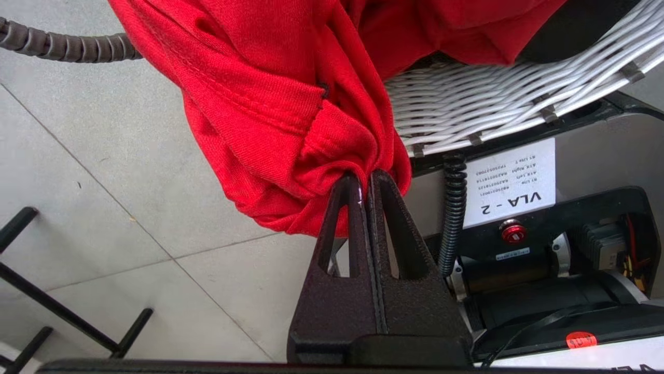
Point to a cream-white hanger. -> no cream-white hanger in view
distance from pixel <27, 313> to pixel <444, 107> (centimeters)? -> 132.7 centimetres
Guess how far the woven basket wall near <493, 93> is from the lens. [centimeters] -> 23.1 centimetres
